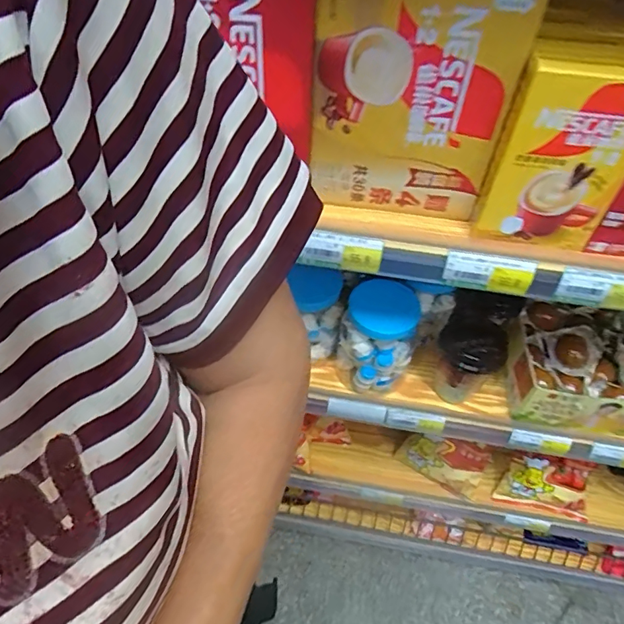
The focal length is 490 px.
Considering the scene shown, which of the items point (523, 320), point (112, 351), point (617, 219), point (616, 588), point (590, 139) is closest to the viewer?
point (112, 351)

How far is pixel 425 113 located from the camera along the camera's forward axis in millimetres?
401

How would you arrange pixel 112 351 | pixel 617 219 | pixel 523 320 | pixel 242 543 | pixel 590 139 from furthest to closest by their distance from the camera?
pixel 523 320 → pixel 617 219 → pixel 590 139 → pixel 242 543 → pixel 112 351

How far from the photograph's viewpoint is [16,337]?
15.6cm

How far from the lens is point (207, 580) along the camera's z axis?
10.05 inches

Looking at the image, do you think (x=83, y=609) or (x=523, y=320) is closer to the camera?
(x=83, y=609)

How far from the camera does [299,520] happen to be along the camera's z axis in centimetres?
113.2

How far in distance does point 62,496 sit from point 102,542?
24mm

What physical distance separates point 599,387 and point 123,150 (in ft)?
2.189

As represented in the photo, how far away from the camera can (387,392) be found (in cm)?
69.0

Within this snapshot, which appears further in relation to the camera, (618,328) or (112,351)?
(618,328)

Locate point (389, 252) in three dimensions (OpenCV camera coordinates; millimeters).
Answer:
(73, -57, 466)

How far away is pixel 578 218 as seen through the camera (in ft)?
1.392

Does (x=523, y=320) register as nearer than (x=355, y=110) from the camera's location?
No

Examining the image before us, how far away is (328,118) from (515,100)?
0.482 feet

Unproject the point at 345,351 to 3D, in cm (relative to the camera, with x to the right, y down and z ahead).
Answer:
(4.5, 5.3, 66.1)

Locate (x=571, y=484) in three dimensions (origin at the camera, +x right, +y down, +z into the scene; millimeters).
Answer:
(450, 299, 854)

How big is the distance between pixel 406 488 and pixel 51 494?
32.74 inches

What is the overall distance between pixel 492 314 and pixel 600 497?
519mm

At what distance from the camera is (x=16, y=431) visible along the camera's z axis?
16.6cm

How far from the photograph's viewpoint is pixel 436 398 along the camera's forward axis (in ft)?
2.285

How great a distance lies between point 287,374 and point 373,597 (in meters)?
1.066

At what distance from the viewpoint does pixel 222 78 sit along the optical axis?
0.647 ft
